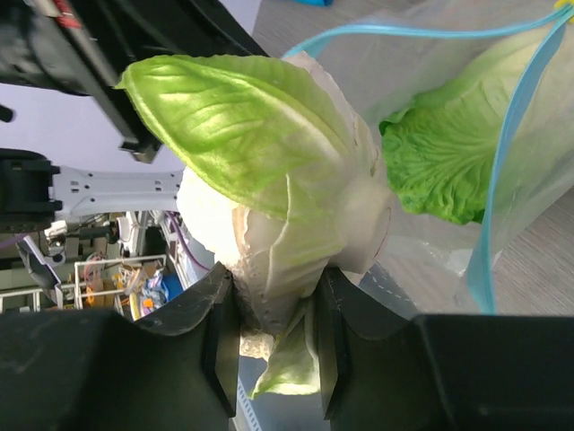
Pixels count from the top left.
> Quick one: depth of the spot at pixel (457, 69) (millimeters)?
Approximately 351 mm
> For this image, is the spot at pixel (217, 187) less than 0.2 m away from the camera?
Yes
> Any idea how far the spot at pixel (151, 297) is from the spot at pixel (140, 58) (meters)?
Approximately 3.724 m
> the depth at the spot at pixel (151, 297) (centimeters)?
Approximately 351.7 cm
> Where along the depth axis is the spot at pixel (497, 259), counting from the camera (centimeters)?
Approximately 33.3 cm
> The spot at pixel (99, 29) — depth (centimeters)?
Approximately 13.6 cm
